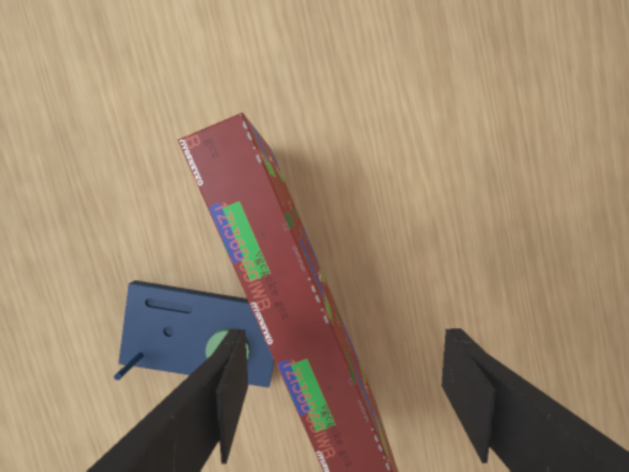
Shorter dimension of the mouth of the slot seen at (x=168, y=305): 0.7 cm
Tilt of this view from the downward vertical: 6 deg
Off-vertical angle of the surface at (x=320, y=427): 90 deg
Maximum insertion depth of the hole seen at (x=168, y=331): 0.4 cm
